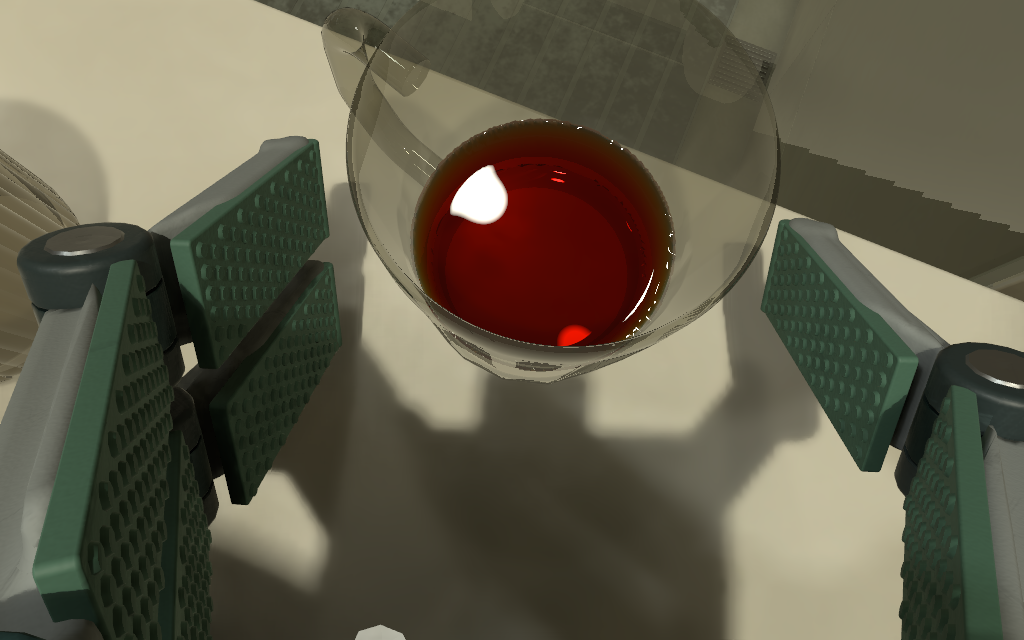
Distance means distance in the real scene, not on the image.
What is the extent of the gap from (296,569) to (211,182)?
0.132 meters

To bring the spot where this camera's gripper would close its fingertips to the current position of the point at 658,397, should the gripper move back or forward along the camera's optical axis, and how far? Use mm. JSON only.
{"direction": "forward", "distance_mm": 54}

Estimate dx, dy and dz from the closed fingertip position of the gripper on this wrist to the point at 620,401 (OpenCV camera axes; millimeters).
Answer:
(27, 36, 53)

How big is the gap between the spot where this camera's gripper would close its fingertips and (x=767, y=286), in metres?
0.060

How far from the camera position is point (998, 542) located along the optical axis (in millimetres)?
85

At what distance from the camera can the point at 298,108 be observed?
0.816 feet

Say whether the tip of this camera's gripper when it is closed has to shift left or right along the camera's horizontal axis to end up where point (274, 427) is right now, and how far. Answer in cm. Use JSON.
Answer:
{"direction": "left", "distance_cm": 6.2}

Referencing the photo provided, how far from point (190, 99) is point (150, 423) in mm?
186

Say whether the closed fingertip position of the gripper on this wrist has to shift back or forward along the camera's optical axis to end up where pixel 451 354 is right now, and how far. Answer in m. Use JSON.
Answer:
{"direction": "forward", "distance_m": 0.055}

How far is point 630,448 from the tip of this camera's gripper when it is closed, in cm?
7.7

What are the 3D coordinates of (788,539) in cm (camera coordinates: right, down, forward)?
(8.7, 6.9, 22.0)

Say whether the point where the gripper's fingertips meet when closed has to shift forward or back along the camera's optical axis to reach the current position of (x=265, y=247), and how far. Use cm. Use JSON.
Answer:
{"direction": "back", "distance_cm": 2.7}

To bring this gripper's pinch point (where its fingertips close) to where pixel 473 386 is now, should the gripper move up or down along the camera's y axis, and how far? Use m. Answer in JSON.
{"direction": "down", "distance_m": 0.031}

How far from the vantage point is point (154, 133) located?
9.64 inches

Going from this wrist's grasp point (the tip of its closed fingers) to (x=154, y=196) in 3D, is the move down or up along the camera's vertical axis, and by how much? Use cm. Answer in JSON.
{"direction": "up", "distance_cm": 3.3}

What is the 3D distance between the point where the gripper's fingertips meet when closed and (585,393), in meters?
0.065

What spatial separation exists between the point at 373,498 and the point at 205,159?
0.428 feet

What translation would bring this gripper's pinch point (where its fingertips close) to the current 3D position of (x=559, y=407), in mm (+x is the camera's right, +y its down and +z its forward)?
(7, 38, 52)

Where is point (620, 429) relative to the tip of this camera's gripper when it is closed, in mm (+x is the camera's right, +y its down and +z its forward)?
(26, 45, 51)

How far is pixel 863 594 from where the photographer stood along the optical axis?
21.7 cm
